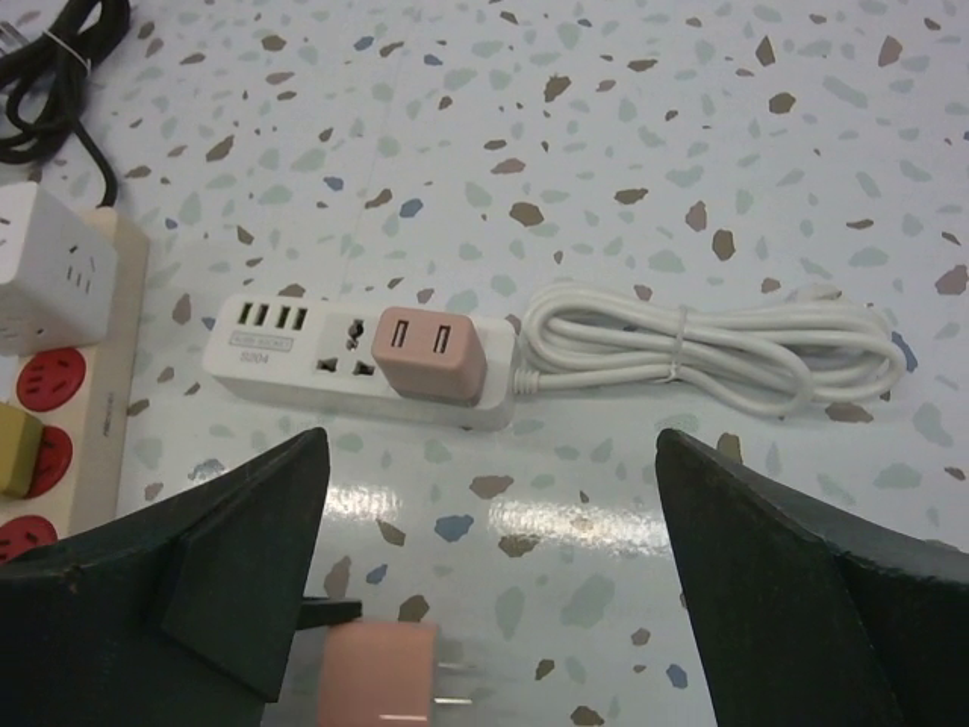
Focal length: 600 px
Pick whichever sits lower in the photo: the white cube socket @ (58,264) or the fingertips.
the fingertips
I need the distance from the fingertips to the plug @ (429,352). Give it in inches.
about 3.8 inches
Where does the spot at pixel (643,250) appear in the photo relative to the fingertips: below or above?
above
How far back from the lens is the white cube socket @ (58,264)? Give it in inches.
about 11.2 inches
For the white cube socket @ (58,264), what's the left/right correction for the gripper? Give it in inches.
8.3 inches left
